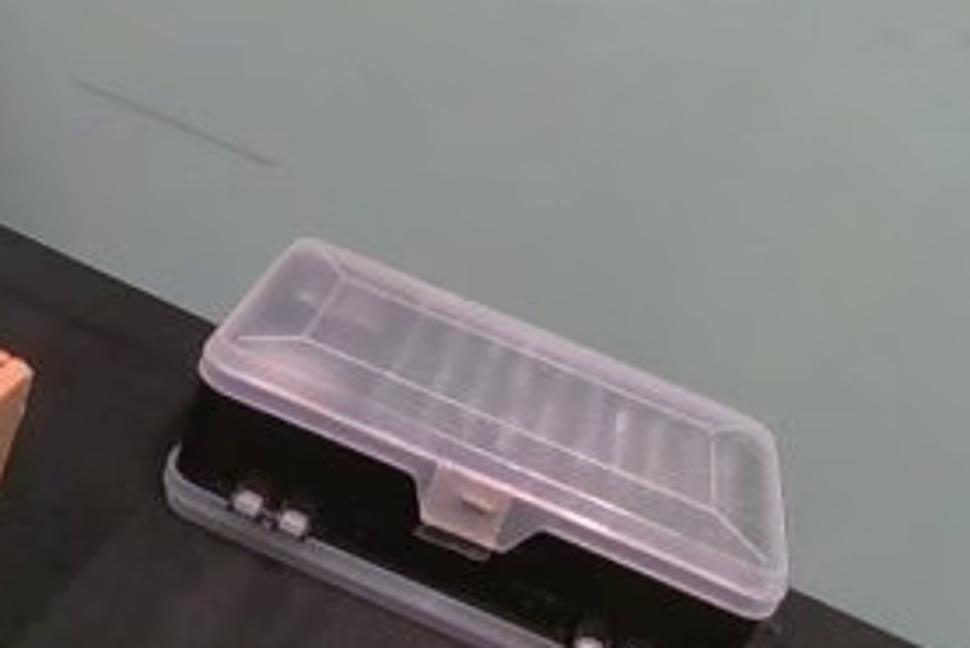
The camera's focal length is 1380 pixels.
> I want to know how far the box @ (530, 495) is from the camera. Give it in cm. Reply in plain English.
I'd say 33.4 cm.
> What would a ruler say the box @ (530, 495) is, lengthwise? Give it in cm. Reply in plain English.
Around 15.0 cm, longest side.
